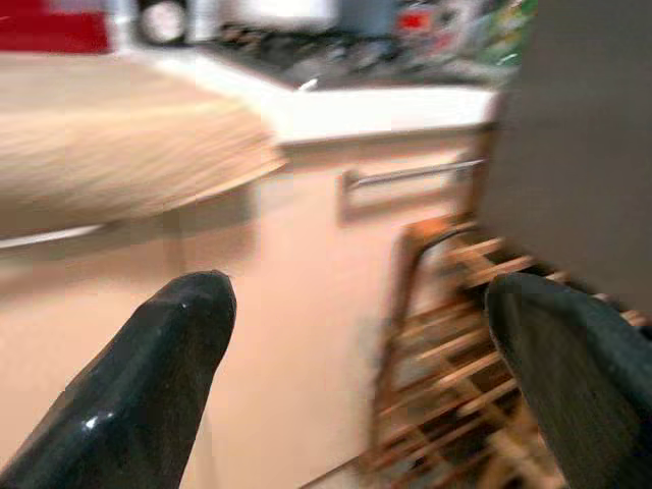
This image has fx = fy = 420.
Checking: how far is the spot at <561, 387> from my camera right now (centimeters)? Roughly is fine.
7 centimeters

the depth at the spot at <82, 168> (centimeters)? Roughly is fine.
32 centimeters

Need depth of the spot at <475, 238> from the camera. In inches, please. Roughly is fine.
23 inches

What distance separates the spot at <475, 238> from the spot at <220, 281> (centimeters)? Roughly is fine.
54 centimeters

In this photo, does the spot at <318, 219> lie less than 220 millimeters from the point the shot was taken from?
No

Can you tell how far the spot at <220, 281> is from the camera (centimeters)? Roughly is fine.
9 centimeters

